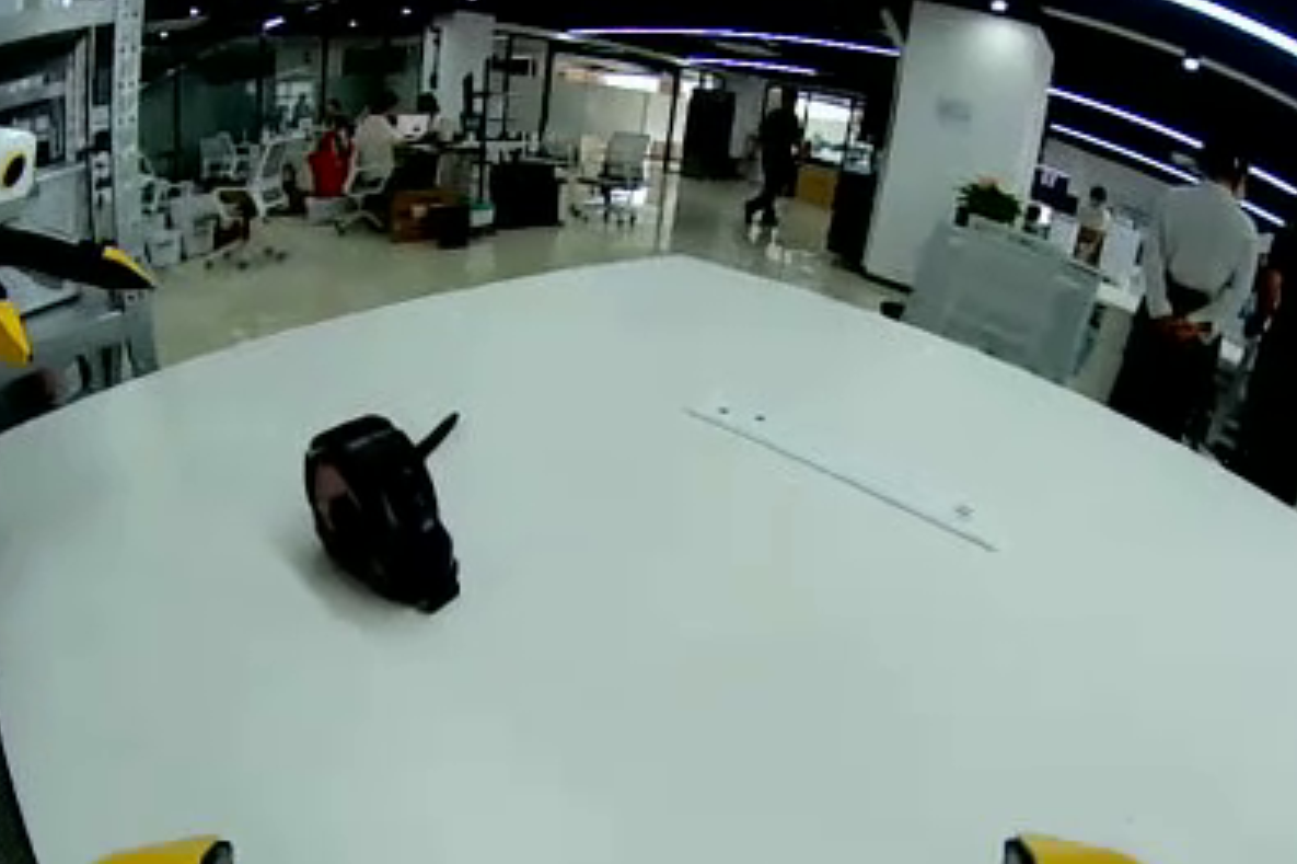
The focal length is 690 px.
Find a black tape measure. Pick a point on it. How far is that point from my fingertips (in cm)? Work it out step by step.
Where the fingertips would meet: at (644, 838), depth ≈ 12.5 cm
Black tape measure: at (366, 474), depth ≈ 33.5 cm
Forward = object depth - fingertip depth = 33.5 - 12.5 = 21.0 cm
Right of the fingertips ≈ -13.5 cm
Down from the fingertips ≈ -8.6 cm
Straight-line distance = √(forward² + right² + down²) = √(21.0² + (-13.5)² + (-8.6)²) = 26.4 cm
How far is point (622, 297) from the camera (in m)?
0.946
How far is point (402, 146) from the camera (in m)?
4.264
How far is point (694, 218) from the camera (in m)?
5.183
